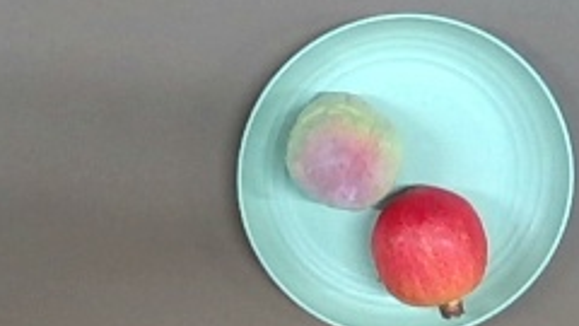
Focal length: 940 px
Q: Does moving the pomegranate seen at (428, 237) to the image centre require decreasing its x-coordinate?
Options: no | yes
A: yes
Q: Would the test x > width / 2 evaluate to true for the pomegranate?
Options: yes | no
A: yes
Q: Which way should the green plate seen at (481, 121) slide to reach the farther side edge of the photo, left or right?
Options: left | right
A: left
